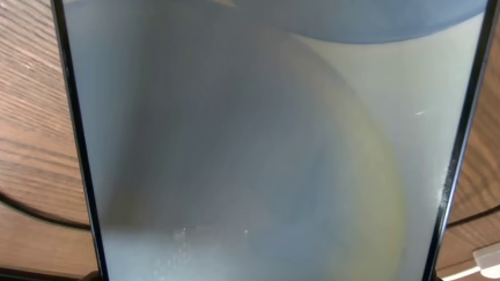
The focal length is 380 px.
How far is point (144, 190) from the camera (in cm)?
7.6
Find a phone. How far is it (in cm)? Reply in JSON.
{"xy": [273, 71], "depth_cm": 6.6}
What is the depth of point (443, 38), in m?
0.064
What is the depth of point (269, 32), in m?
0.064
